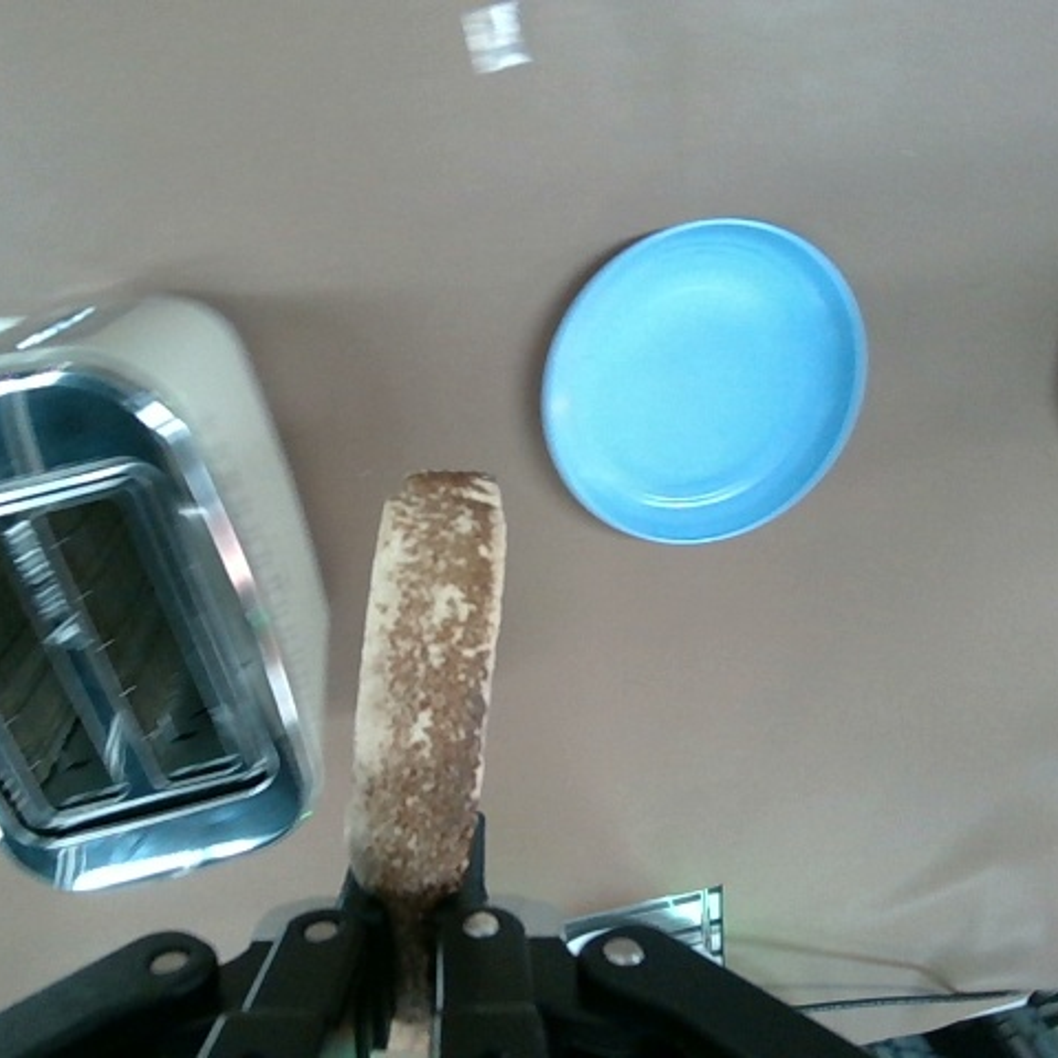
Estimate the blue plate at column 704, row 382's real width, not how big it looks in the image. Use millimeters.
203 millimeters, roughly.
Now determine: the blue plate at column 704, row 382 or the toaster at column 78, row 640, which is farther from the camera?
The farther one is the blue plate.
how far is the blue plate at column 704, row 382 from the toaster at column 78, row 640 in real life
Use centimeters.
Close to 38 centimeters.
